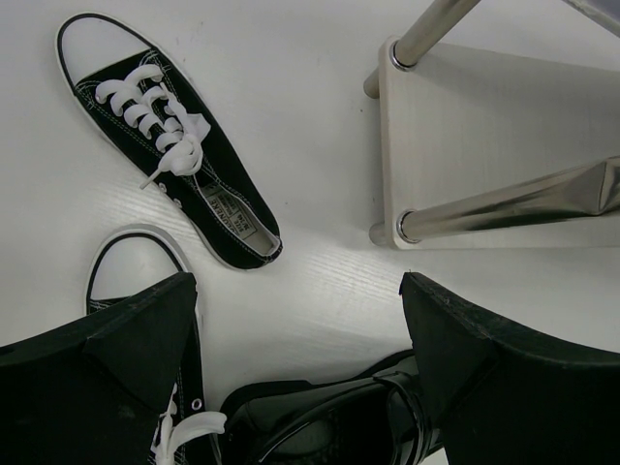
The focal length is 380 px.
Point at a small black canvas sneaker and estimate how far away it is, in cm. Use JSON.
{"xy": [132, 91], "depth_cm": 28.9}
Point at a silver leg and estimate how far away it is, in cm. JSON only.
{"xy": [584, 191], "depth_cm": 17.6}
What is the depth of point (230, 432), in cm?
29.8
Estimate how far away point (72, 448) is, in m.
0.075
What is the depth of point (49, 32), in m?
0.323
